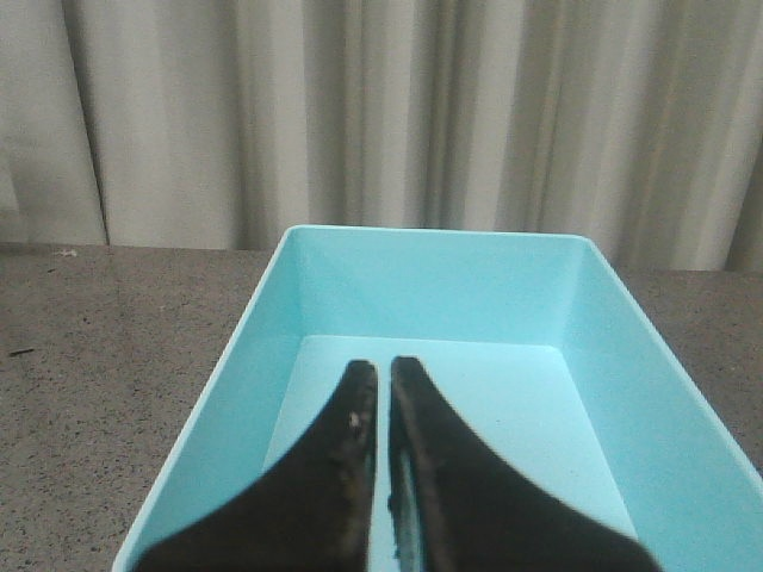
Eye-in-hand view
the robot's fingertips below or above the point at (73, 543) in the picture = above
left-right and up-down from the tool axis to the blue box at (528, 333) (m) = right: 0.128 / down: 0.157
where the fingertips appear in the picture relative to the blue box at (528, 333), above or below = below
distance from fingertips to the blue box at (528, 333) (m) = 0.398
